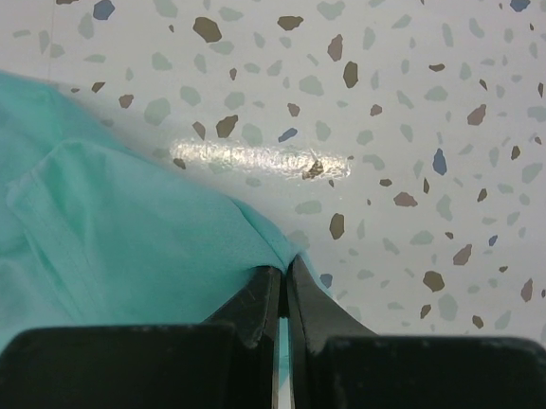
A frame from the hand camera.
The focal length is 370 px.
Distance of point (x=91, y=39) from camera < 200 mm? No
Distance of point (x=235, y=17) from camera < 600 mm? Yes
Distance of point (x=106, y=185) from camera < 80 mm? No
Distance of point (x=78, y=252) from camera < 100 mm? No
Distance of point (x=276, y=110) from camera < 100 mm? No
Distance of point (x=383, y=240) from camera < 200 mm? No
